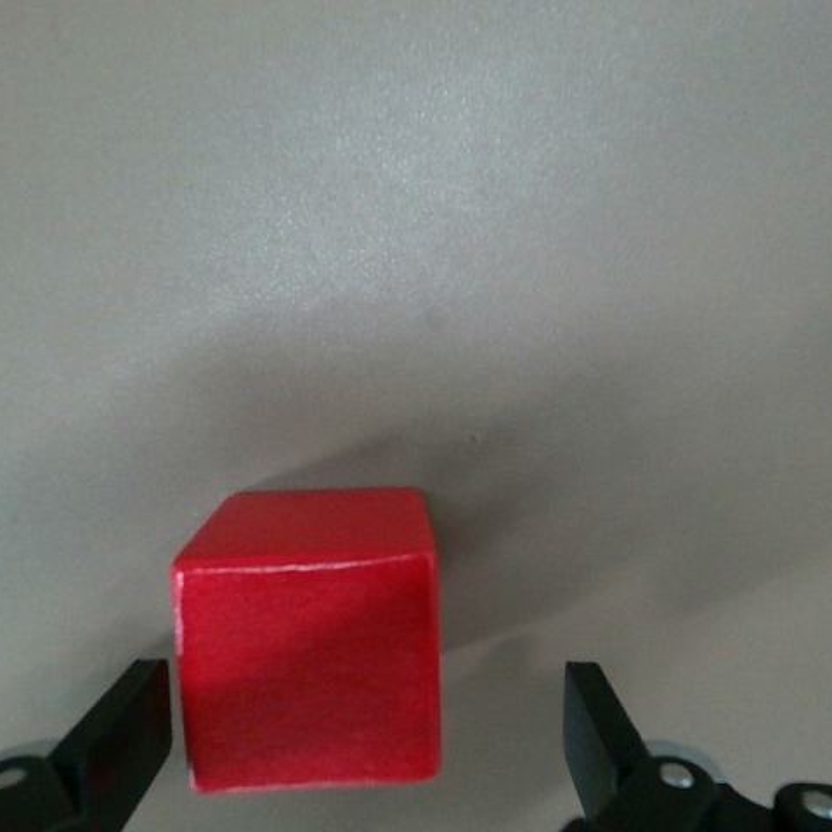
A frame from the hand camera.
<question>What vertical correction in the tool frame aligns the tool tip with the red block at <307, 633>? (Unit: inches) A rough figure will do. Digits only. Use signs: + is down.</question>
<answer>-1</answer>
